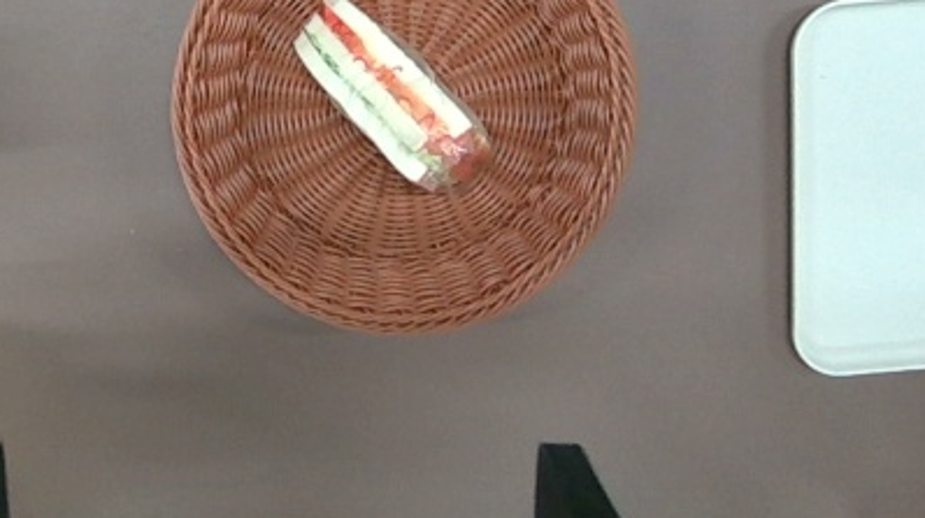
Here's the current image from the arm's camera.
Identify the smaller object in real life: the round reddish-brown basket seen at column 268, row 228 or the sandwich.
The sandwich
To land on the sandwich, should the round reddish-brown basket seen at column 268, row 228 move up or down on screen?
Up
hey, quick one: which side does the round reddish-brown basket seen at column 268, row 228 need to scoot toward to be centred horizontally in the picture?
Right
